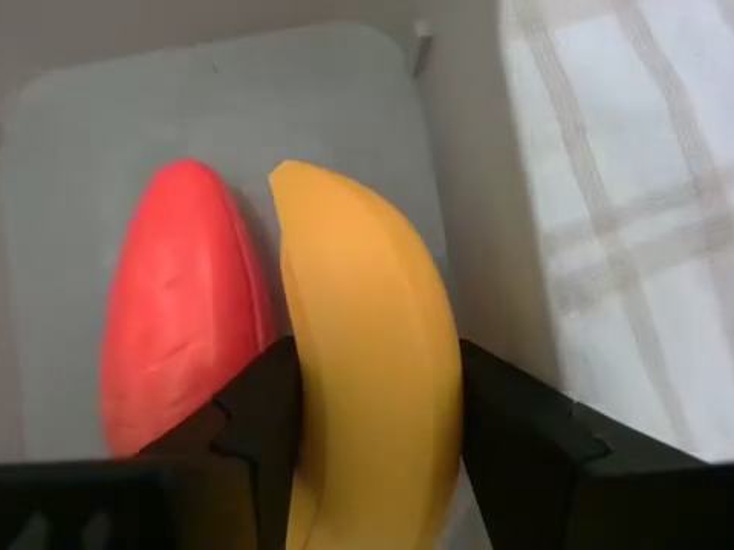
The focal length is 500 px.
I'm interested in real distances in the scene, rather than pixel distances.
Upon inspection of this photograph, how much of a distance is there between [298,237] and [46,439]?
0.098 m

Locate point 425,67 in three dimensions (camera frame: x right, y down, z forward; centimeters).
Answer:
(1.5, -5.3, 12.9)

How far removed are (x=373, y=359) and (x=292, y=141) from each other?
75 millimetres

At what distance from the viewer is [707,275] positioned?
116mm

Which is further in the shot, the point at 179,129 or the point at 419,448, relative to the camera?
the point at 179,129

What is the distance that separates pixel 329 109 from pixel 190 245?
56mm

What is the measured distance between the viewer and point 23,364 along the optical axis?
13.0 cm

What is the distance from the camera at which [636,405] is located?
0.116 meters

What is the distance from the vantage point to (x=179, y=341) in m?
0.099

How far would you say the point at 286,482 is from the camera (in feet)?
0.253

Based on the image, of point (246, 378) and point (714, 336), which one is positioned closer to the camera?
point (246, 378)

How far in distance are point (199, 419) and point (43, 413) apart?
0.090 m

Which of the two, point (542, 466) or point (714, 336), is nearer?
point (542, 466)

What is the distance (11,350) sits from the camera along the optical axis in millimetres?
130

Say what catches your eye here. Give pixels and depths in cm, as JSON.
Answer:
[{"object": "banana", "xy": [373, 367], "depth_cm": 8.3}, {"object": "tub", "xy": [77, 170], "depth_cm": 13.3}, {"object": "cloth", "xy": [672, 216], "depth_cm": 11.6}, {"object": "carrot", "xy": [184, 298], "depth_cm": 10.1}]

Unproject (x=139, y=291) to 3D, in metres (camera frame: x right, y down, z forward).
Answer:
(-0.048, 0.003, 0.102)

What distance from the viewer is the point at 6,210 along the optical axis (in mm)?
131

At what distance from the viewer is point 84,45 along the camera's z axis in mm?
131
